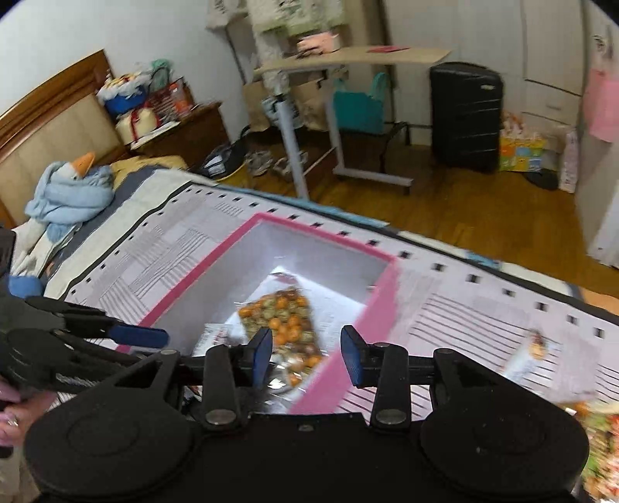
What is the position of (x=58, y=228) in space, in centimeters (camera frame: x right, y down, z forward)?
(-85.2, -14.5, 72.6)

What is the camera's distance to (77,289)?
565mm

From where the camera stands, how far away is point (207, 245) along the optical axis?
529 mm

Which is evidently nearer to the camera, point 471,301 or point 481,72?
point 471,301

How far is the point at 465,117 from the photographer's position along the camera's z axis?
1.051 meters

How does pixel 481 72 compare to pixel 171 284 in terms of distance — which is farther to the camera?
pixel 481 72

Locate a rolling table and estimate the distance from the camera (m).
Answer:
[348,62], 0.647 m

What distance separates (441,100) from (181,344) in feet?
4.486

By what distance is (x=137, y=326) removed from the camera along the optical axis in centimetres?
22.5

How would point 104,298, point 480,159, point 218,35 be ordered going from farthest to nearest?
point 218,35 → point 480,159 → point 104,298

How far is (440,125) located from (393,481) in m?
1.473

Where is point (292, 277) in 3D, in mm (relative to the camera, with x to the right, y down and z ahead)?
(-20, 10, 431)

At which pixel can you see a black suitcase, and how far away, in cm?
(464,115), 105.1 cm

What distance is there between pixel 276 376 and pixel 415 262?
25.1 centimetres

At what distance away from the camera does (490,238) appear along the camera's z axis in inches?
37.38

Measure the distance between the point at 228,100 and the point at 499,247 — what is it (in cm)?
171.2

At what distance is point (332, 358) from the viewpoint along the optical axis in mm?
221

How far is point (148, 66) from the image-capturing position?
1.026m

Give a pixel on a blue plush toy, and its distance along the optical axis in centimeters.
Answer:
(69, 190), 72.5 centimeters

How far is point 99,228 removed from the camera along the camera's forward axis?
75.2cm
